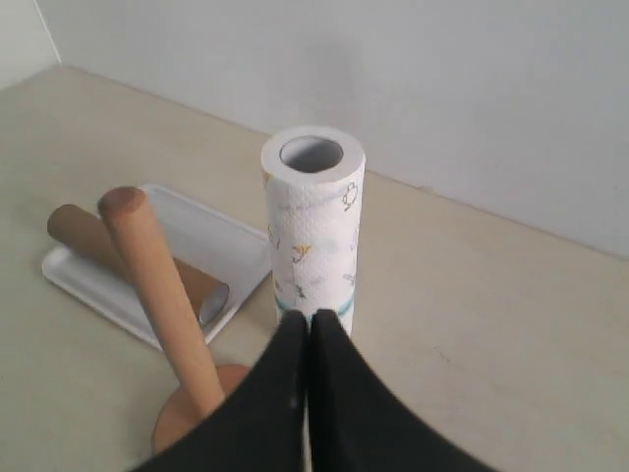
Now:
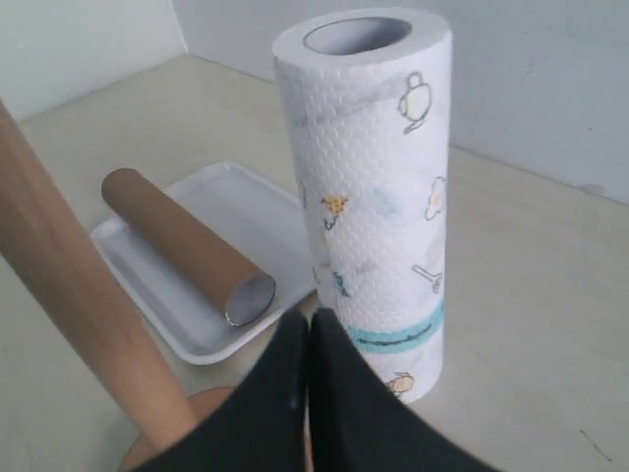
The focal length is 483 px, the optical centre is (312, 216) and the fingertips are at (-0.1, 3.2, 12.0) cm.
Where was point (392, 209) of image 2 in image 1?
[336, 249]
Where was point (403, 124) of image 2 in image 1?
[344, 207]
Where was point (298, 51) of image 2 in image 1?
[282, 168]
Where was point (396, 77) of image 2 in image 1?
[343, 187]
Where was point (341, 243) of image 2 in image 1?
[303, 269]
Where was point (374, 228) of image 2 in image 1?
[325, 259]
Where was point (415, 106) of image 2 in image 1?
[350, 198]
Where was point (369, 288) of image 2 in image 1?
[318, 291]
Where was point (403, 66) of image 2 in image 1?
[346, 181]
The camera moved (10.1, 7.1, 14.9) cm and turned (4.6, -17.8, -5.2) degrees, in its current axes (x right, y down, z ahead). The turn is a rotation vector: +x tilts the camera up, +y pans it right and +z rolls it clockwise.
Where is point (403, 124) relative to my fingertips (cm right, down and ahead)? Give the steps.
Match in image 1: (344, 207)
Lens distortion: small
With the camera's turn undone = (344, 207) rotated by (-4.6, 17.8, 5.2) degrees = (502, 257)
Disparity in y = 257 - 124 = 133 px
Pixels from centre = 257 - 216 = 41 px
Depth = (focal length × move down - pixels from centre × move ahead) / disparity = (483 × 7.1 - 41 × 14.9) / 133 = (3429.3 - 610.9) / 133 = 2818.4 / 133 = 21.2 cm
Right of the camera = (x - centre x) × depth / focal length = (403 - 312) × 21.2 / 483 = 4.0 cm
Down from the camera = (y - centre y) × depth / focal length = (124 - 216) × 21.2 / 483 = -4.0 cm
Offset = (right, down, depth) - fingertips = (4.0, -4.0, 21.2) - (-0.1, 3.2, 12.0) = (4.1, -7.2, 9.2) cm
Between the fingers? no
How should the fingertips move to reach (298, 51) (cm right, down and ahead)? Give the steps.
Match in image 1: (282, 168)
Lens distortion: small
With the camera's turn undone = (282, 168) rotated by (-4.6, 17.8, 5.2) degrees = (437, 211)
Disparity in y = 211 - 51 = 160 px
Pixels from centre = 211 - 216 = -5 px
Depth = (focal length × move down - pixels from centre × move ahead) / disparity = (483 × 7.1 - (-5) × 14.9) / 160 = (3429.3 - (-74.5)) / 160 = 3503.8 / 160 = 21.9 cm
Right of the camera = (x - centre x) × depth / focal length = (298 - 312) × 21.9 / 483 = -0.6 cm
Down from the camera = (y - centre y) × depth / focal length = (51 - 216) × 21.9 / 483 = -7.5 cm
Offset = (right, down, depth) - fingertips = (-0.6, -7.5, 21.9) - (-0.1, 3.2, 12.0) = (-0.5, -10.7, 9.9) cm
Between the fingers? no
